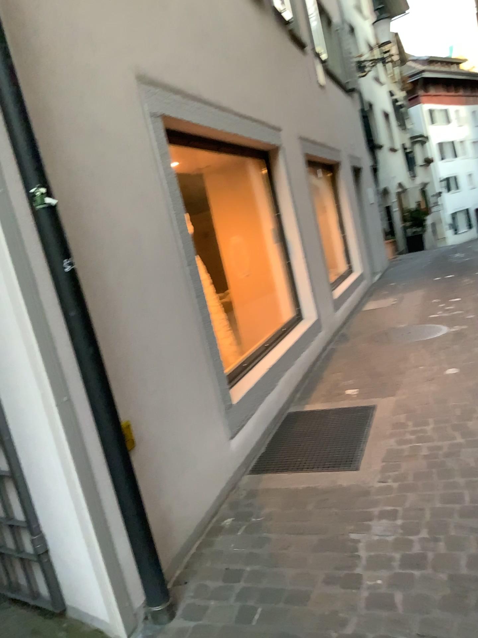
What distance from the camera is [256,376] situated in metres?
3.60

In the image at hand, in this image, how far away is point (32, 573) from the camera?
2279 millimetres

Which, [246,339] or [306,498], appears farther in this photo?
[246,339]

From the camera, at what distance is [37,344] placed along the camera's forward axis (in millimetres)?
1792

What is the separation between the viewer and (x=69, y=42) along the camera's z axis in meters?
2.17

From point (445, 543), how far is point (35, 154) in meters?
2.08

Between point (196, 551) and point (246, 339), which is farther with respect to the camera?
point (246, 339)

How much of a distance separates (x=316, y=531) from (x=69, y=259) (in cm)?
156

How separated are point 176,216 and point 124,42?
863 mm

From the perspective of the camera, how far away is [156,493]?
2203 mm

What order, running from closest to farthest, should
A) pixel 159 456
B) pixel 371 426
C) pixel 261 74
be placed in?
1. pixel 159 456
2. pixel 371 426
3. pixel 261 74

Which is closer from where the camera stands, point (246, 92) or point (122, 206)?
point (122, 206)

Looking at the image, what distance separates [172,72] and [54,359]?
1.95 metres

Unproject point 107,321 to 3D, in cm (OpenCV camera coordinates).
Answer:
(-52, 4, 213)

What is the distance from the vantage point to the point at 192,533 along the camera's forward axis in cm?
245

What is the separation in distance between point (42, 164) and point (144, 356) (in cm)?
87

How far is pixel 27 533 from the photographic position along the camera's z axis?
7.34 ft

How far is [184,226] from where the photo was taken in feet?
9.34

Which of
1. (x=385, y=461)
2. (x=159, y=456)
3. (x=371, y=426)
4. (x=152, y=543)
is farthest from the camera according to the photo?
(x=371, y=426)

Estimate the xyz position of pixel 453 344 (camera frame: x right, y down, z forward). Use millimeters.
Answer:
(1832, 271, 4535)

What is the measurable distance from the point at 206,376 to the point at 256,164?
2345 mm

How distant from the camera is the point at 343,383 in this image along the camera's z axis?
420 centimetres

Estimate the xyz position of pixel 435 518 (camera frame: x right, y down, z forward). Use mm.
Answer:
(824, 858, 2219)
